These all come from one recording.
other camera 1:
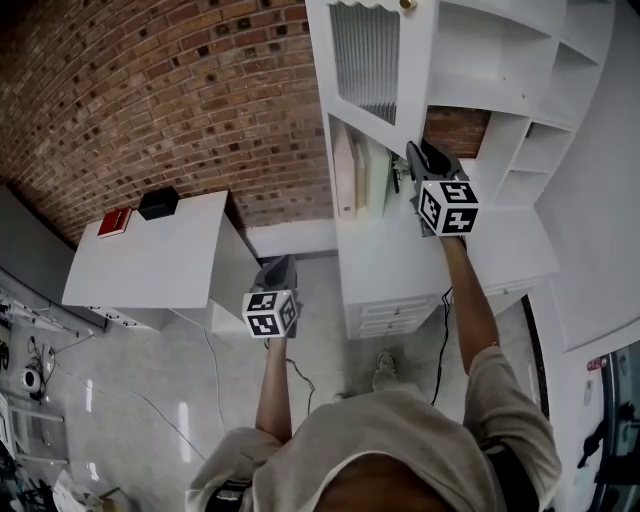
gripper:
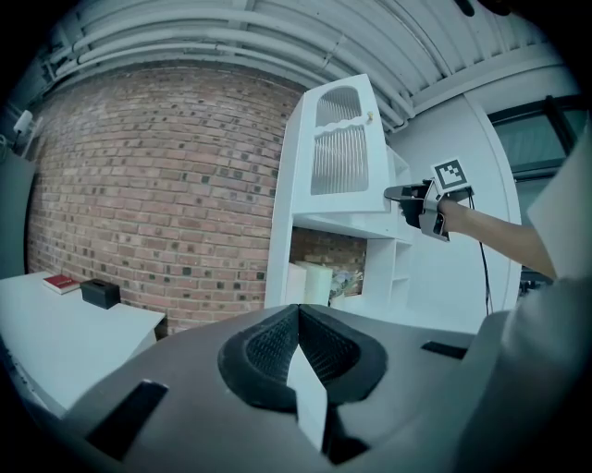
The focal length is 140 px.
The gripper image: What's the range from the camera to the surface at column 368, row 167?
About 0.357 meters.
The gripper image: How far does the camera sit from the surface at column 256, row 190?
About 0.723 meters.
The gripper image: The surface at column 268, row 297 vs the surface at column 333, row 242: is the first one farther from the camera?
No.
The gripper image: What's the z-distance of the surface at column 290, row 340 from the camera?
About 0.092 meters.
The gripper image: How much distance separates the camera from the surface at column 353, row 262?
About 1.013 meters.
